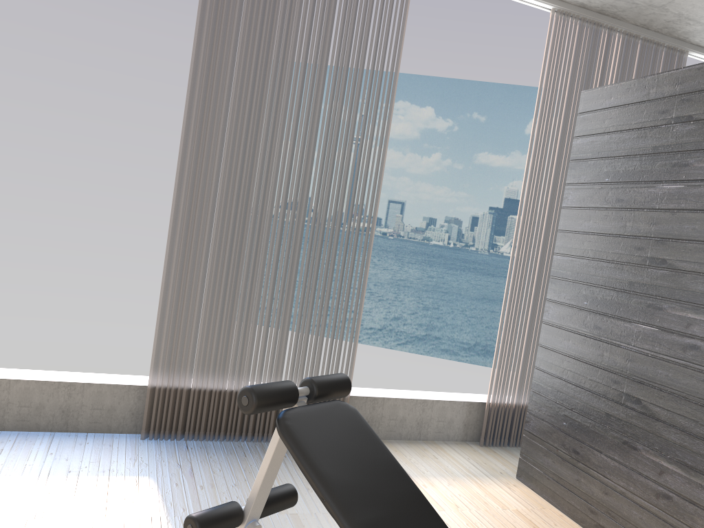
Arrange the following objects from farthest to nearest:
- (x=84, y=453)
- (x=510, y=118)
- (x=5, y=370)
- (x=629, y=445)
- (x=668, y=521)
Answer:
(x=510, y=118) > (x=5, y=370) > (x=84, y=453) > (x=629, y=445) > (x=668, y=521)

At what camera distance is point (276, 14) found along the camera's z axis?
3134 mm

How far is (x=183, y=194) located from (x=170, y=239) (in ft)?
0.78

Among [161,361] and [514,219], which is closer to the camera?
[161,361]

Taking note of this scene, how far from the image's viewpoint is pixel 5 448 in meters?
2.80

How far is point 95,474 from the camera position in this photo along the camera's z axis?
2.68 meters

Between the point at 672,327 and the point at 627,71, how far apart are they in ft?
6.88

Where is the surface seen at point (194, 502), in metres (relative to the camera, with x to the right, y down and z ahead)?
(-0.66, 1.00, 2.56)

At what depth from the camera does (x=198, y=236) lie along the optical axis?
316 centimetres

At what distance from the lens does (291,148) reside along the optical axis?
324 centimetres

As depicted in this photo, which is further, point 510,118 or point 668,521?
point 510,118

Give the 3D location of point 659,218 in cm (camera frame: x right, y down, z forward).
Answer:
(135, -20, 268)

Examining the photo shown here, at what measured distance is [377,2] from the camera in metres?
3.31

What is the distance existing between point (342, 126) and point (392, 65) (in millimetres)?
449

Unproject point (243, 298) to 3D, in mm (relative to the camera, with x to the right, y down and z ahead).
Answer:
(-580, 181, 3243)

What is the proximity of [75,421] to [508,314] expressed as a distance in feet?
8.30

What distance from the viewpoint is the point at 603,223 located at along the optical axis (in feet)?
9.82

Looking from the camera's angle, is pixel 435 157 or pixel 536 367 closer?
pixel 536 367

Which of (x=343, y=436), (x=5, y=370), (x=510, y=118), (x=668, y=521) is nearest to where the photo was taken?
(x=343, y=436)

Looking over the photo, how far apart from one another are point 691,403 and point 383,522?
1517 millimetres

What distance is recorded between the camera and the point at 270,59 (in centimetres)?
316

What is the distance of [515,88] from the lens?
31.4 m

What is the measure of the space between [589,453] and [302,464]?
182 cm
